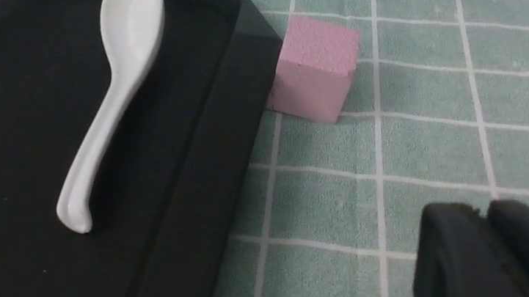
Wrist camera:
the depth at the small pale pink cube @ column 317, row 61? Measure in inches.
About 11.4 in
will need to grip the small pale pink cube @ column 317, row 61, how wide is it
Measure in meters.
About 0.032 m
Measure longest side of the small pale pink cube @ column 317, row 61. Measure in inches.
About 1.8 in
